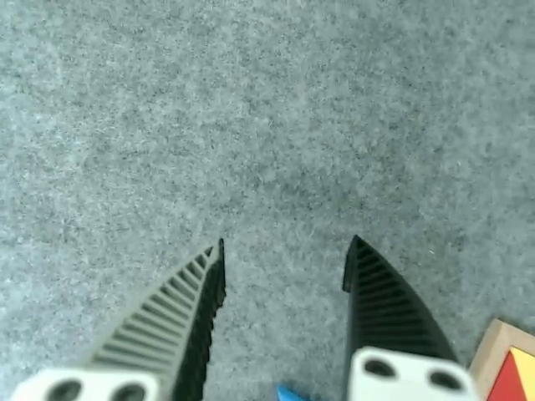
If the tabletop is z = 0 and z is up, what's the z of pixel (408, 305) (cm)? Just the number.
9.9
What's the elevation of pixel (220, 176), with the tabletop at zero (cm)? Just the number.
0.0
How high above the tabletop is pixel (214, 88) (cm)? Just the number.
0.0
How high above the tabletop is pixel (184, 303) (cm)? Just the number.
8.8
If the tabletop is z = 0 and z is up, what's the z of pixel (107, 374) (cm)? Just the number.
11.2
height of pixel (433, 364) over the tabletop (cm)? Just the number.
11.9
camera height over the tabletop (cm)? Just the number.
18.8
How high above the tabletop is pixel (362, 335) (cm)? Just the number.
10.6
